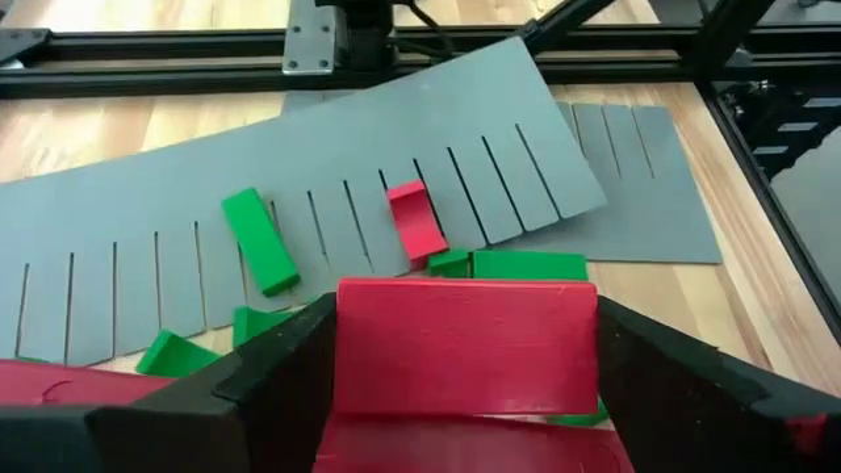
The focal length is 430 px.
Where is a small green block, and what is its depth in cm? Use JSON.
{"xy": [497, 264], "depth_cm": 33.5}
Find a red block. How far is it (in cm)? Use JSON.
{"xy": [456, 346], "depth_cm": 10.1}
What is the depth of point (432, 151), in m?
0.379
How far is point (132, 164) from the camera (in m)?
0.380
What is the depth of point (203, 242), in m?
0.347
